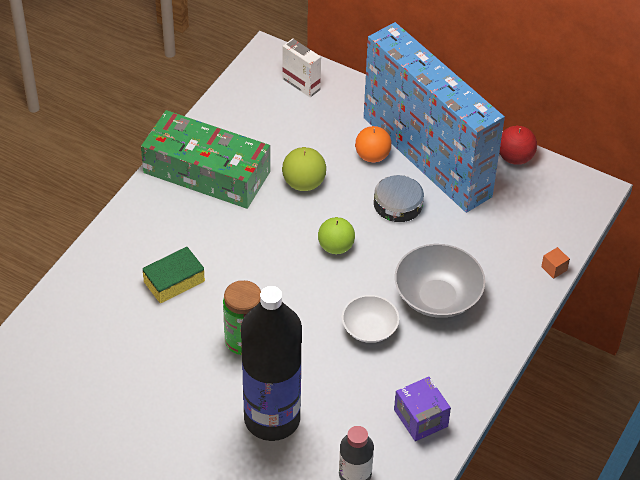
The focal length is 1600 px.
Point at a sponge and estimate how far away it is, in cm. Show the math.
Position in the image: (173, 274)
Endpoints: (148, 287), (198, 262)
Size in the image = √((198 − 148)² + (287 − 262)²) = 56 px
Actual size ≈ 9.1 cm
Depth = focal length × actual size / size in the image = 1600 × 9.1 / 56 = 260.0 cm
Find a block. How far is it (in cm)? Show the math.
Position in the image: (555, 262)
Endpoints: (547, 254), (564, 271)
Size in the image = √((564 − 547)² + (271 − 254)²) = 24 px
Actual size ≈ 4.0 cm
Depth = focal length × actual size / size in the image = 1600 × 4.0 / 24 = 266.7 cm
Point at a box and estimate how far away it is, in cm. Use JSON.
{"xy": [301, 68], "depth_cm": 289.2}
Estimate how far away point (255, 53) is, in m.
3.001
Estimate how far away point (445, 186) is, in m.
2.773
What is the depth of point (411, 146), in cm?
280.3
